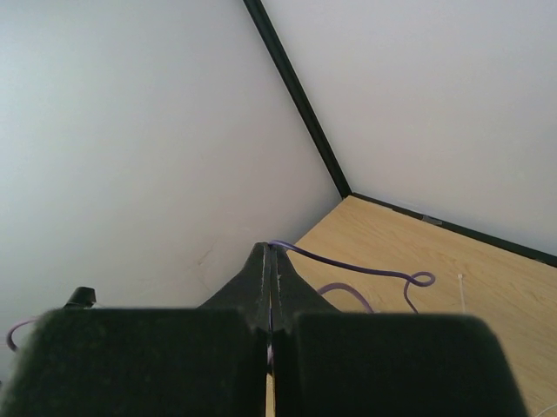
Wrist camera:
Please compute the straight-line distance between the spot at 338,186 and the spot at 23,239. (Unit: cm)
Looks like 85.0 cm.
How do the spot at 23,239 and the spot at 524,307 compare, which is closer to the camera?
The spot at 524,307 is nearer.
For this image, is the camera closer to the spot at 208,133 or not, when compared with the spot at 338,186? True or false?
True.
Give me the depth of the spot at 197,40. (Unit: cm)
Estimated at 79.1 cm.
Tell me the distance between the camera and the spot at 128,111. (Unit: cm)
I'd estimate 75.5 cm.
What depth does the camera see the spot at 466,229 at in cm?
79.5 cm, roughly.
